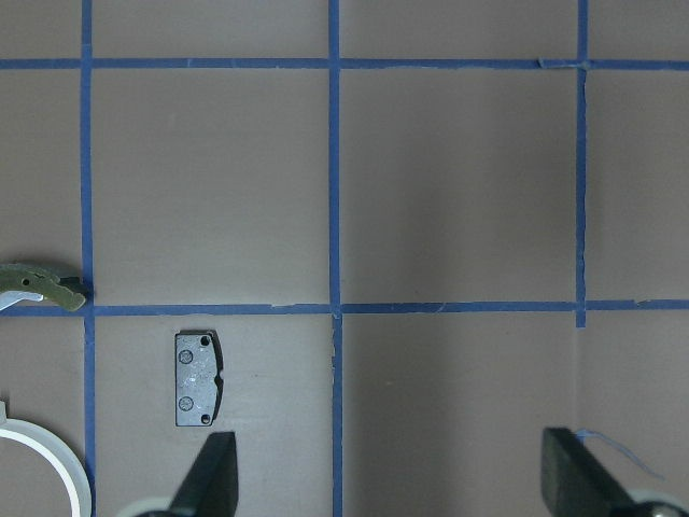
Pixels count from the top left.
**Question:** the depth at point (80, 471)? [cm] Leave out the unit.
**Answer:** 47.6

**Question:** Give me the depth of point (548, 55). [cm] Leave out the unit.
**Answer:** 48.8

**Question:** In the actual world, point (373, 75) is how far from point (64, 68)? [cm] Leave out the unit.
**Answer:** 29.8

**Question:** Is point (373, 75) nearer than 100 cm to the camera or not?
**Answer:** Yes.

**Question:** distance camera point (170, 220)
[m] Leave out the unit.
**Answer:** 0.482

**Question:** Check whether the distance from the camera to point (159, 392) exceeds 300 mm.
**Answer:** Yes.

